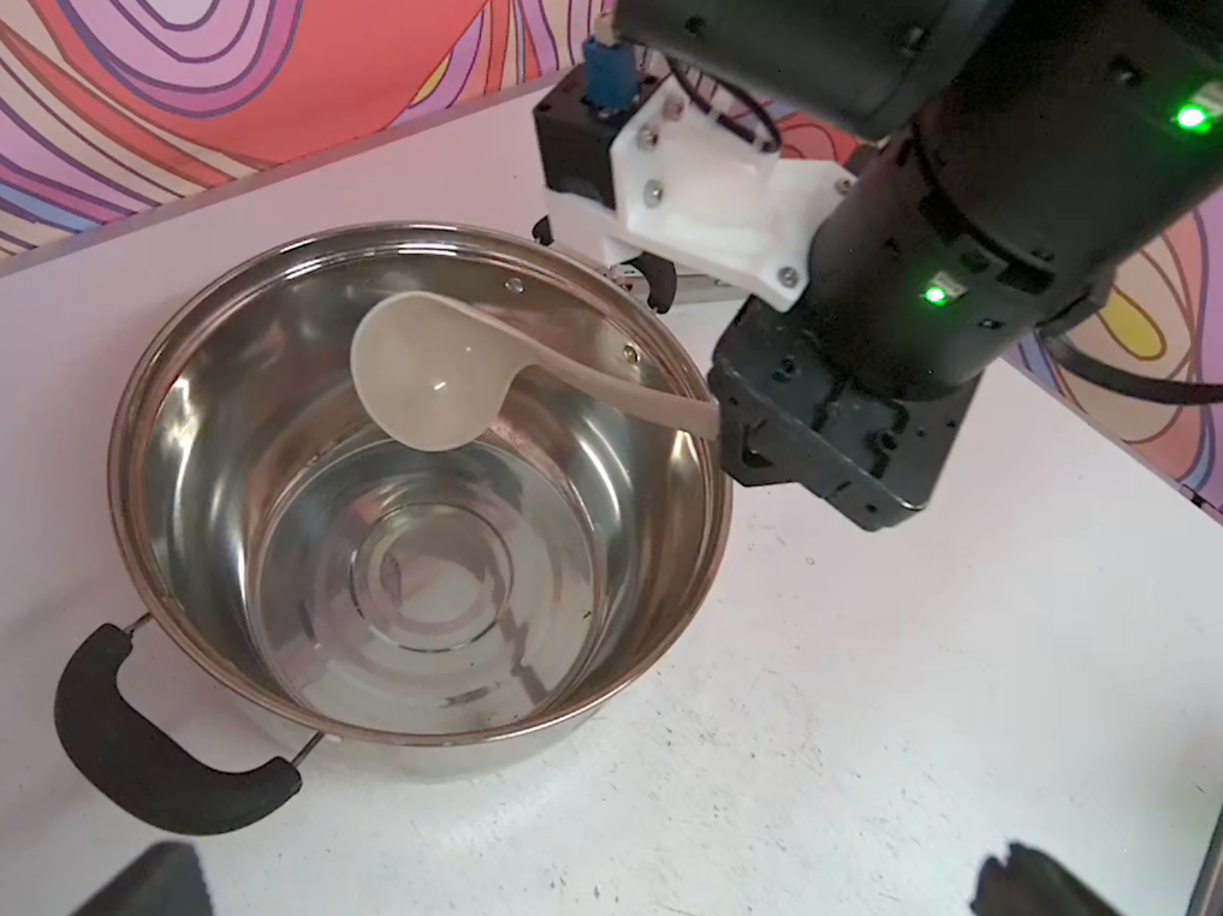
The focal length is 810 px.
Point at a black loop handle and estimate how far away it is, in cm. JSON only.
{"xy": [195, 798], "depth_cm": 24.9}
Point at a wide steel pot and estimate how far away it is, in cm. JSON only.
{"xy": [419, 604], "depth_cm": 43.0}
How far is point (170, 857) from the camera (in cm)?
9.0
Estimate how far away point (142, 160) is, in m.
0.564
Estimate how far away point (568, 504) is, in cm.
48.6
